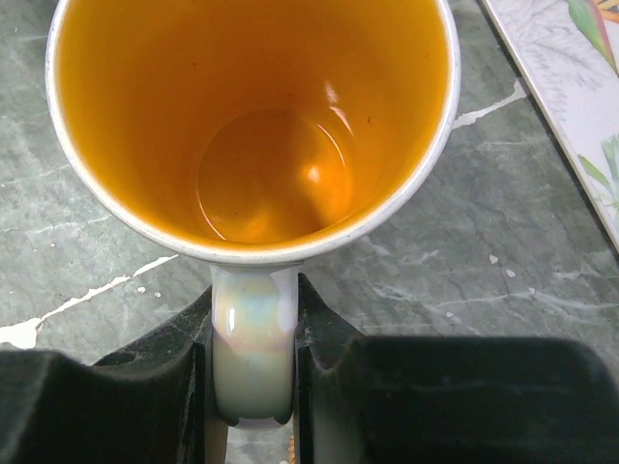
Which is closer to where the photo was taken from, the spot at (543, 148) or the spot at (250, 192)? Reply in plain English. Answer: Going with the spot at (250, 192).
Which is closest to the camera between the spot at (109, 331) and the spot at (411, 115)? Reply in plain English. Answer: The spot at (411, 115) sits closer.
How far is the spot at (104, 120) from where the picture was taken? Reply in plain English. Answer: It's about 101mm away.
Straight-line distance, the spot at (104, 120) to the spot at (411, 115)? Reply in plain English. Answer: Somewhere around 78mm.
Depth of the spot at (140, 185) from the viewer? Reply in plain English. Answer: 112mm.
